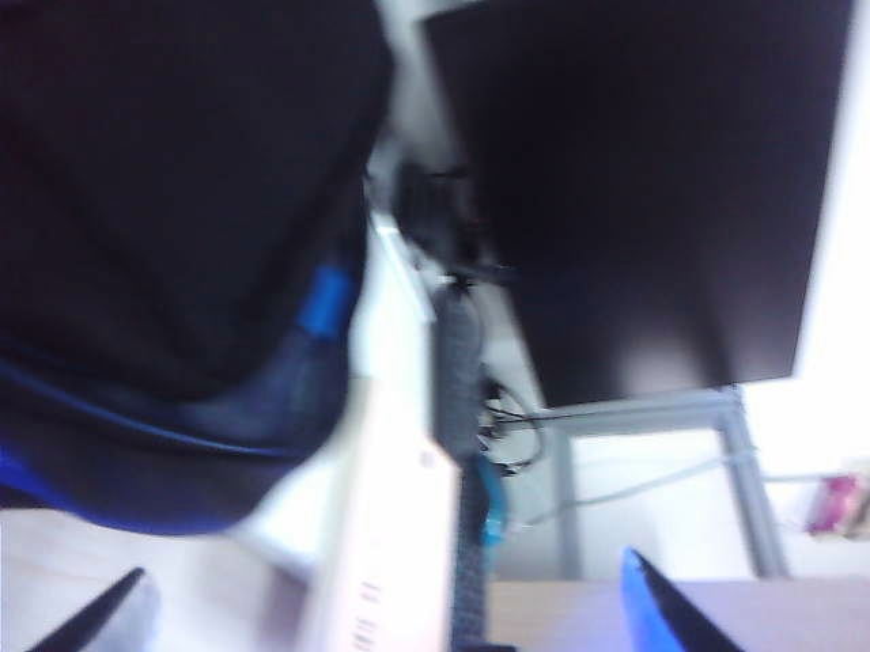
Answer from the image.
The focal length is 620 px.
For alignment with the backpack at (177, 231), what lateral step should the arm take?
8.0 cm left
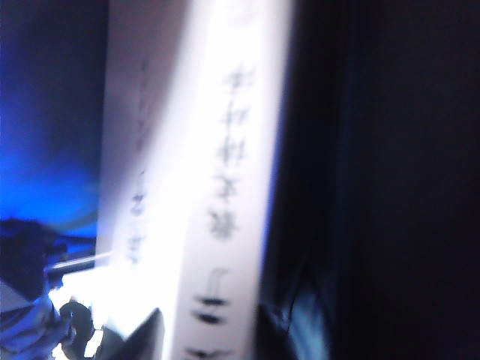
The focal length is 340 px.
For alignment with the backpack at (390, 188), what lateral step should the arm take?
5.6 cm right
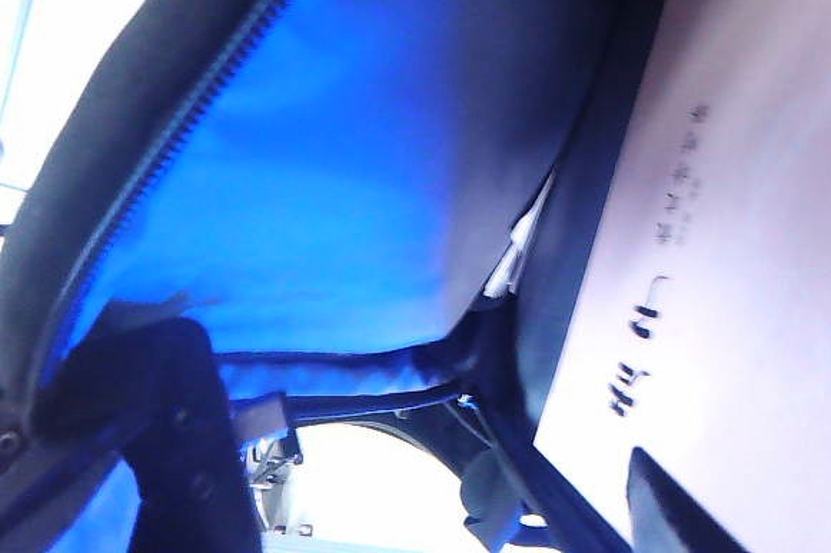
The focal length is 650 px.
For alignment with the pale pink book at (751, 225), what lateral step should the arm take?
9.7 cm right
